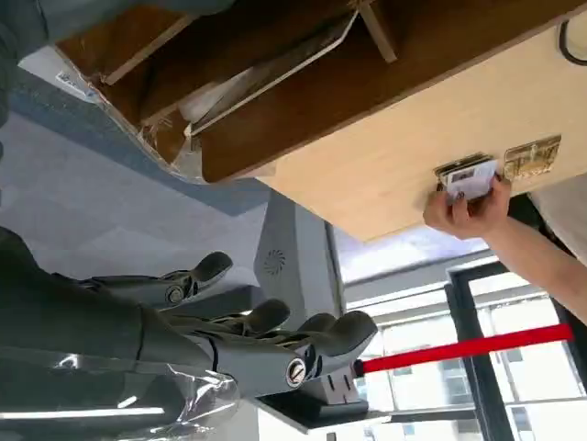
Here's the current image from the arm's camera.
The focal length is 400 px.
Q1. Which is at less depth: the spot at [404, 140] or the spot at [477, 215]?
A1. The spot at [404, 140].

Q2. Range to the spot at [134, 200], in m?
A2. About 1.97 metres.

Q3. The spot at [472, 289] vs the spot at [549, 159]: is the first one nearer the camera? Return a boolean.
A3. False

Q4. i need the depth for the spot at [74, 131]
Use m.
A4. About 1.47 metres.

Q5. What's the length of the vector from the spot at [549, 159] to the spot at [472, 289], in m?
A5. About 3.47 metres.

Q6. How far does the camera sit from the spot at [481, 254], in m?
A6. About 3.33 metres.

